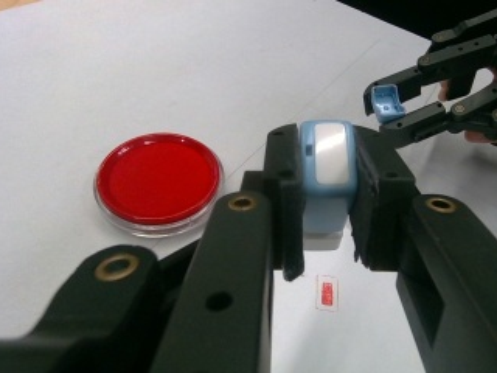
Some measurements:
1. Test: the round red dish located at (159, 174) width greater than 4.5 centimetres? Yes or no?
Yes.
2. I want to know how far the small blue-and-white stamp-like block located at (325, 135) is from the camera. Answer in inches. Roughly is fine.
4 inches.
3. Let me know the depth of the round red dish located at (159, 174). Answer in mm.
220 millimetres.
